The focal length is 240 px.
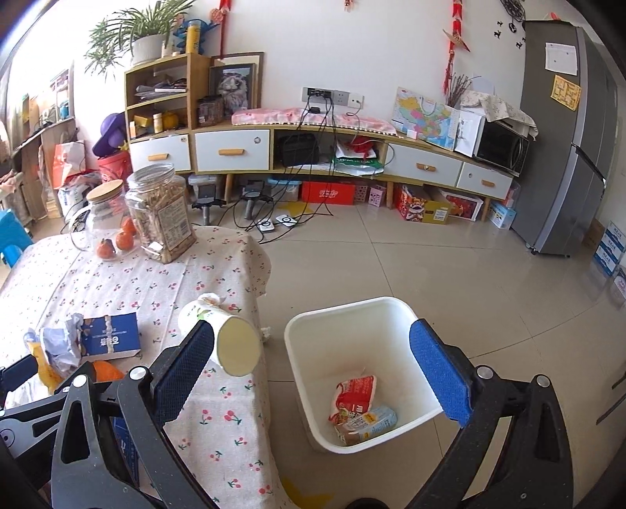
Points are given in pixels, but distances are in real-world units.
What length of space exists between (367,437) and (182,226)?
522 millimetres

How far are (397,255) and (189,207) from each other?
103.8 centimetres

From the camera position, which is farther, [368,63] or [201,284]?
[368,63]

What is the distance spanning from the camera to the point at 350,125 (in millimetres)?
1001

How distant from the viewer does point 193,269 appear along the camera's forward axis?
0.350m

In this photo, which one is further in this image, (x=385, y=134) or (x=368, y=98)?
(x=368, y=98)

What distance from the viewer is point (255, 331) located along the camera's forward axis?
0.764 feet

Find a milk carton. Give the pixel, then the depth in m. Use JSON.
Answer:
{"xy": [370, 423], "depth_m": 0.388}

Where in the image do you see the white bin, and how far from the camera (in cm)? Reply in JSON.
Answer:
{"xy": [352, 311], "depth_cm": 39.6}

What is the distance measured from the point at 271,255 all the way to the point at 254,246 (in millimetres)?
408

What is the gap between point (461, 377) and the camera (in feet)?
0.204

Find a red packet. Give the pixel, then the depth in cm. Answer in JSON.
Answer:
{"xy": [352, 396], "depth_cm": 45.4}

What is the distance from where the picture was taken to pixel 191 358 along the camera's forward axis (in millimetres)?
82

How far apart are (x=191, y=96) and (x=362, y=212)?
1.039 meters

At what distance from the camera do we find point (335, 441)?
0.379 meters

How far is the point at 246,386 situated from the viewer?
0.227m

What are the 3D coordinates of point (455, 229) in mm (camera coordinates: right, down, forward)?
(811, -153, 1207)

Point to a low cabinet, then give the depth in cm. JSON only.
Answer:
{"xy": [235, 149], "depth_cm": 100.1}

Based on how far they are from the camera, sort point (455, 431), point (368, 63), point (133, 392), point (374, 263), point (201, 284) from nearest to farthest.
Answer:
point (133, 392), point (201, 284), point (455, 431), point (374, 263), point (368, 63)

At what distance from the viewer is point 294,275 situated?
822 mm

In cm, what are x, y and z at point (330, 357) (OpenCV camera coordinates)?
(3.5, 20.1, 45.0)

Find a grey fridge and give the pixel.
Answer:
[567, 137]
